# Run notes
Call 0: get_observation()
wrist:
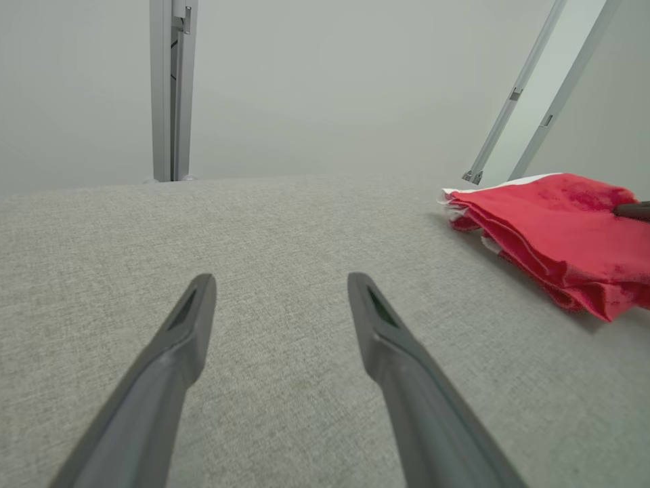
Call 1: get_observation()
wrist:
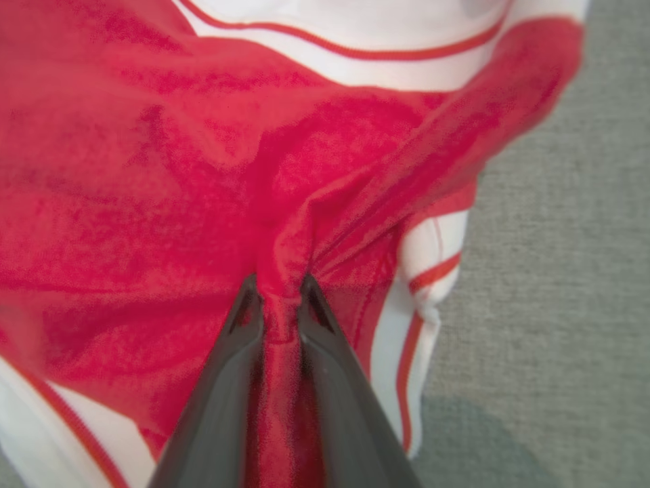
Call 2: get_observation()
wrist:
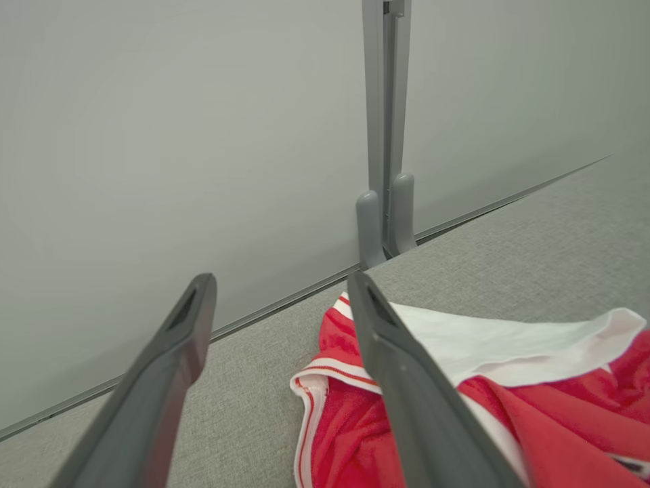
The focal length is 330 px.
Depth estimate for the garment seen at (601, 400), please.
Its depth is about 17.4 cm.
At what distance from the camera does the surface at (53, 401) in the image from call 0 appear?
It's roughly 10.7 cm from the lens.
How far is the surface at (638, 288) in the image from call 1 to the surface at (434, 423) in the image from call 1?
Looks like 6.6 cm.
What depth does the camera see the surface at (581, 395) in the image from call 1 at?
I'd estimate 9.1 cm.
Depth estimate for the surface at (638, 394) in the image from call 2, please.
That's 17.4 cm.
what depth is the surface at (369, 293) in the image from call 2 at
It's roughly 9.5 cm from the lens.
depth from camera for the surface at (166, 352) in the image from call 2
I'd estimate 7.1 cm.
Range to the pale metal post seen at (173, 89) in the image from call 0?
Roughly 50.9 cm from the viewpoint.
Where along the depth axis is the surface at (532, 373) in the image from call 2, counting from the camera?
The surface at (532, 373) in the image from call 2 sits about 18.6 cm away.
